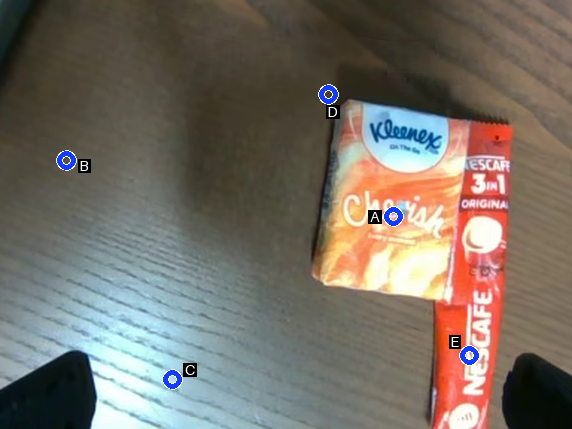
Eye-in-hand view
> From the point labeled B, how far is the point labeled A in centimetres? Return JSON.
{"answer_cm": 13.6}
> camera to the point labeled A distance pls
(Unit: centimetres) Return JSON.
{"answer_cm": 18.9}
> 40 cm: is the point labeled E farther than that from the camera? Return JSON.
{"answer": false}
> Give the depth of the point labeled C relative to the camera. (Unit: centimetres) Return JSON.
{"answer_cm": 21.2}
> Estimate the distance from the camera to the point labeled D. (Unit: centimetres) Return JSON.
{"answer_cm": 21.3}
